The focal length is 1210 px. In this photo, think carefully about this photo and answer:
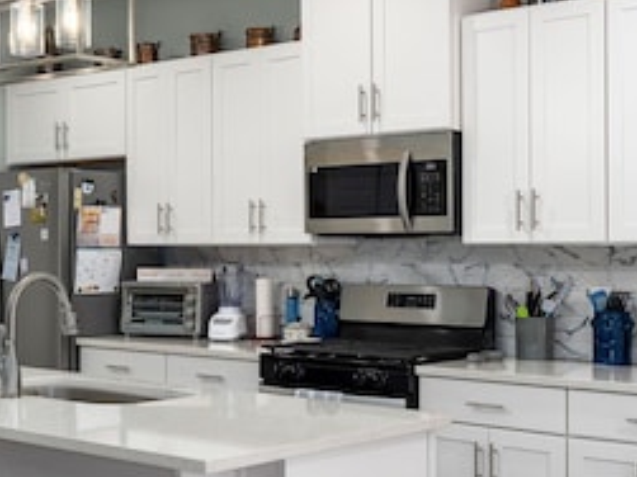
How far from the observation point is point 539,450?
161 inches

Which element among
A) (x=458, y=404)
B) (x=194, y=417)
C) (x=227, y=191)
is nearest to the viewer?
(x=194, y=417)

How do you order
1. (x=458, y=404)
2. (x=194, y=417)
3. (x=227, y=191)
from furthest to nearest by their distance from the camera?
1. (x=227, y=191)
2. (x=458, y=404)
3. (x=194, y=417)

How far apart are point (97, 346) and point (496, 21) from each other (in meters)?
2.31

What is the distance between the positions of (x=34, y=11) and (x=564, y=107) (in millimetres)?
1942

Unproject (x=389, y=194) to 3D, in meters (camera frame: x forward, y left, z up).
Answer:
(4.75, -0.27, 0.17)

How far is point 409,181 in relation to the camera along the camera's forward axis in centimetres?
470

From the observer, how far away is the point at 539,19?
175 inches

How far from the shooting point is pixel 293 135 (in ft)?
17.1

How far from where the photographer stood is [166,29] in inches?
241

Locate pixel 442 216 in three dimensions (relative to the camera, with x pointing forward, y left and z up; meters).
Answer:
(4.64, -0.47, 0.08)

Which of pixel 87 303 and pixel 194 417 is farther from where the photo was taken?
pixel 87 303

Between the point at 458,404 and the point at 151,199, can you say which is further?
the point at 151,199

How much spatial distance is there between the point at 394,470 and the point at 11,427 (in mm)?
929

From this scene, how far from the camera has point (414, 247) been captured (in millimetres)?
5128

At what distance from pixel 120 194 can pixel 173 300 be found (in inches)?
24.5

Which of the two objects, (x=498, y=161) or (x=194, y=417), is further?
(x=498, y=161)

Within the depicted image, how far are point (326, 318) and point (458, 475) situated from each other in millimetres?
1222

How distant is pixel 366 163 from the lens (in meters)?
4.82

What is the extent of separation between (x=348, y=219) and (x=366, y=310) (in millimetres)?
505

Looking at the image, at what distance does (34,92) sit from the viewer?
247 inches

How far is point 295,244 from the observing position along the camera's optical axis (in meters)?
5.40

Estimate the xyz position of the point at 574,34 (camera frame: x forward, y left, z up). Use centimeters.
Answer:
(436, -89, 71)
